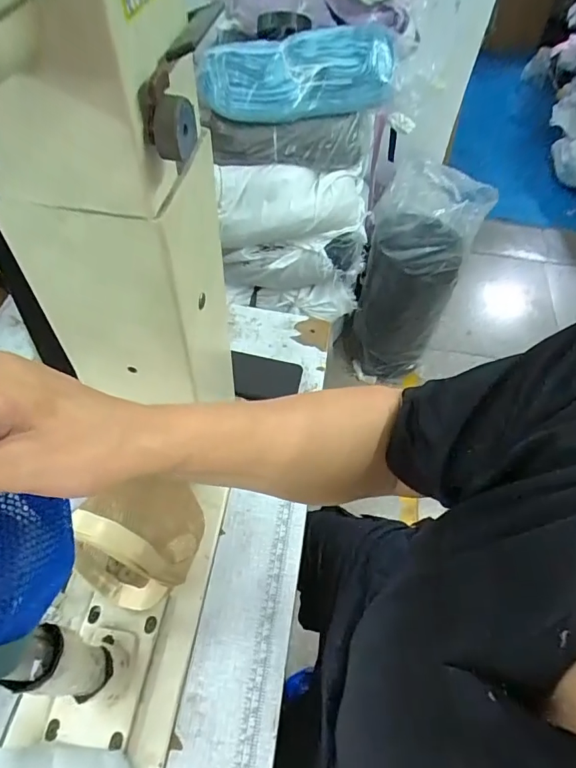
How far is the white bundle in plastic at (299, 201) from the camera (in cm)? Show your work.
Opposite edges: (217, 208), (365, 203)
Actual size: about 38.2 cm
Size in pixels = sqrt((365 - 217)^2 + (208 - 203)^2) = 148 px
Focal length: about 460 px
Distance from the camera = focal length * actual size / size in pixels = 460 * 38.2 / 148 = 118.7 cm
